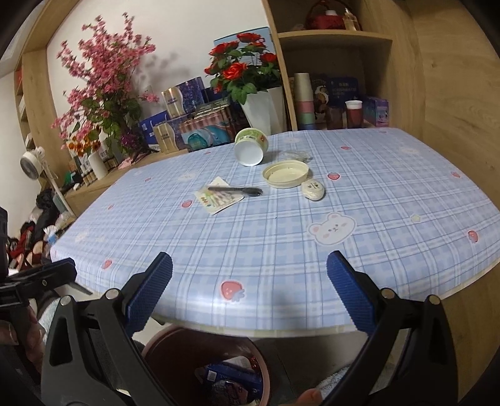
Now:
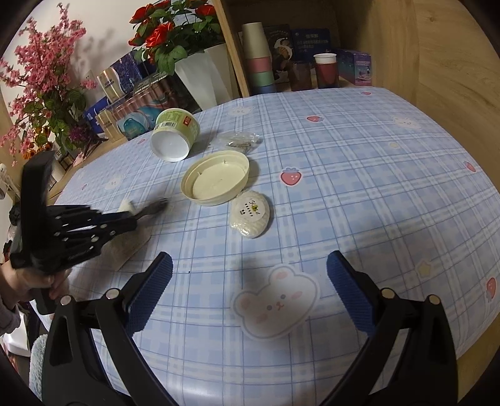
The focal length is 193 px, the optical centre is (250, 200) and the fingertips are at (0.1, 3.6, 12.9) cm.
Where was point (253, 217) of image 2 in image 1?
[316, 189]
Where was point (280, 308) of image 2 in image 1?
[336, 230]
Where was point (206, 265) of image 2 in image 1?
[287, 214]
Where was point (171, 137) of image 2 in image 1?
[251, 147]
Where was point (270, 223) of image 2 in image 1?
[325, 195]
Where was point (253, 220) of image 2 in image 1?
[316, 190]
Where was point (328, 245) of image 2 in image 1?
[358, 204]
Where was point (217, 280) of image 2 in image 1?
[296, 220]
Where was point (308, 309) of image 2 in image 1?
[352, 230]
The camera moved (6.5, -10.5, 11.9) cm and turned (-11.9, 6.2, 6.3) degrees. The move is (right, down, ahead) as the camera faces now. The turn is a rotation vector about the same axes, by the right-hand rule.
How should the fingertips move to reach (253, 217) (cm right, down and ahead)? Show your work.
Match in image 1: (316, 189)
Lens distortion: small
Corrected for the turn = (316, 189) rotated by (11.9, -6.2, -6.3) degrees = (292, 143)
Shift in y = 143 − 217 = -74 px
Pixels from centre = 143 − 200 = -57 px
Depth = (focal length × move down − pixels from centre × move ahead) ÷ shift = (193 × (-10.5) − (-57) × 11.9) ÷ (-74) = (-2026.5 − (-678.3)) ÷ (-74) = -1348.2 ÷ (-74) = 18.2 cm
Right of the camera = (x − centre x) × depth ÷ focal length = (253 − 250) × 18.2 ÷ 193 = 0.3 cm
Down from the camera = (y − centre y) × depth ÷ focal length = (217 − 200) × 18.2 ÷ 193 = 1.6 cm
Offset = (right, down, depth) − fingertips = (0.3, 1.6, 18.2) − (0.1, 3.6, 12.9) = (0.2, -2.0, 5.3) cm
Between the fingers? no
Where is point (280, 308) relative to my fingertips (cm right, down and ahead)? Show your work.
Match in image 1: (336, 230)
Lens distortion: too large to triangulate
Depth by eye ≈ 13.0 cm
Right of the camera ≈ 2.3 cm
Down from the camera ≈ 8.3 cm
Offset = (right, down, depth) − fingertips = (2.3, 8.3, 13.0) − (0.1, 3.6, 12.9) = (2.2, 4.7, 0.1) cm
Between the fingers? no
